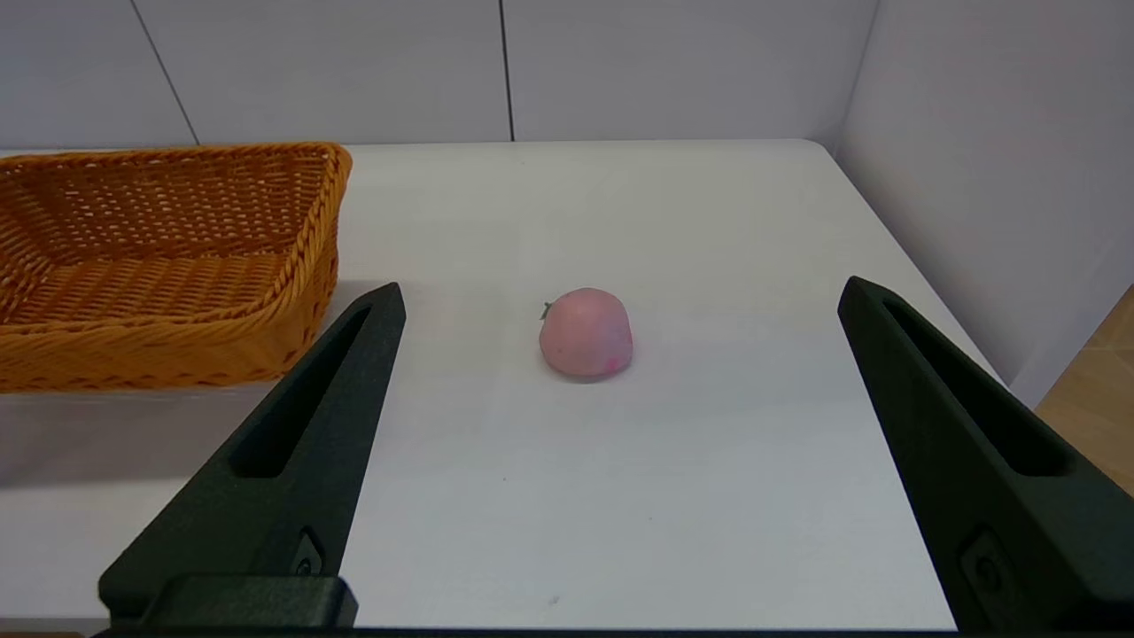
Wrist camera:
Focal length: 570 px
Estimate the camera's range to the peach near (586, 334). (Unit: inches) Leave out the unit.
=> 13.3
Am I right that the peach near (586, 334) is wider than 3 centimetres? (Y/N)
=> Y
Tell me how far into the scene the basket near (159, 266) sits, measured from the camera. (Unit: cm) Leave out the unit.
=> 43.9
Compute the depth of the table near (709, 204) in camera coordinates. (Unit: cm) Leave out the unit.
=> 54.5
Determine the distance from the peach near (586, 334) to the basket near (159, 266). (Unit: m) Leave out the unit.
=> 0.345
